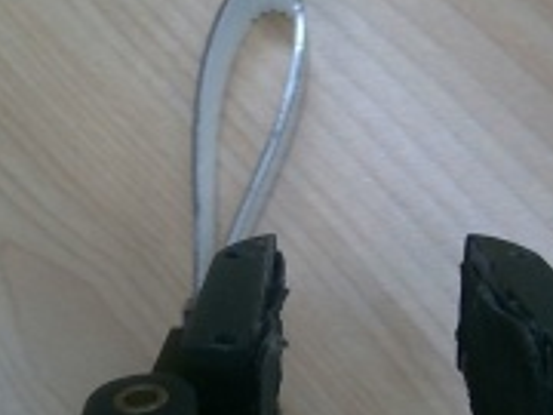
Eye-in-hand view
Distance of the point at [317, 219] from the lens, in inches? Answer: 6.0 inches or so.
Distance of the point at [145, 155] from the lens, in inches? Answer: 6.3 inches or so.
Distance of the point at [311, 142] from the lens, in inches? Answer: 6.1 inches or so.
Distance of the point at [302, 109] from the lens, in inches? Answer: 6.2 inches or so.
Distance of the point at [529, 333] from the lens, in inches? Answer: 2.9 inches or so.
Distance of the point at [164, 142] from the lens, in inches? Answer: 6.3 inches or so.
